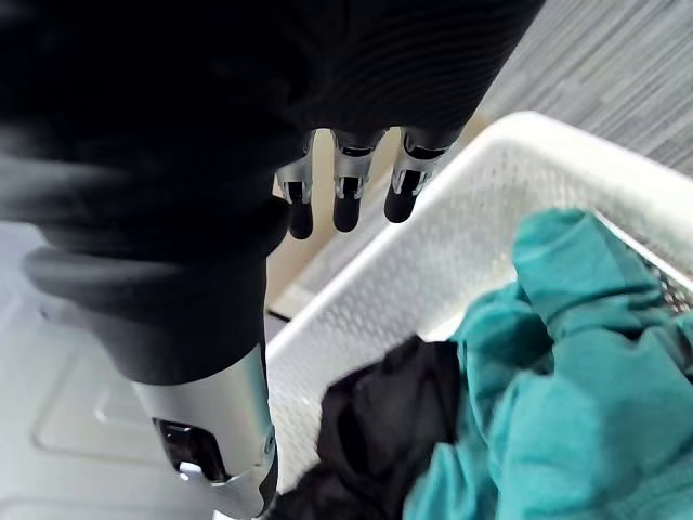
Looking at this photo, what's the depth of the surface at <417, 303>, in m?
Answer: 0.317
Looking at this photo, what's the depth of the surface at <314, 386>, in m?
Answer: 0.366
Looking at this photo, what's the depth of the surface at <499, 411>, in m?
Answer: 0.187
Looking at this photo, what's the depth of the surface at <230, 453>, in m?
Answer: 0.076
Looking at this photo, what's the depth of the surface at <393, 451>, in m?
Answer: 0.248
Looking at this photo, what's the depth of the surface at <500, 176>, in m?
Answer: 0.239
